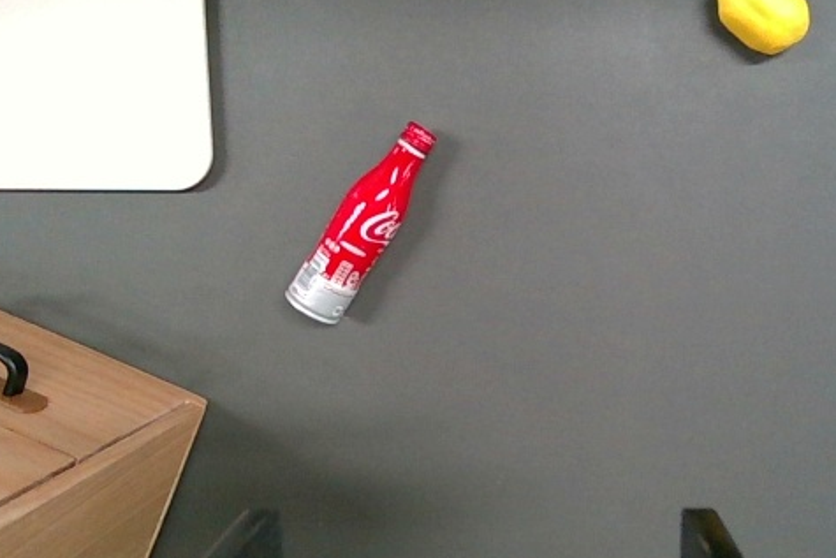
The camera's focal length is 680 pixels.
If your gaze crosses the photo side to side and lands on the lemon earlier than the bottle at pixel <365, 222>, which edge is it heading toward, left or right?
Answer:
Left
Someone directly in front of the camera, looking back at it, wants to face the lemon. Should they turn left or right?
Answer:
Left
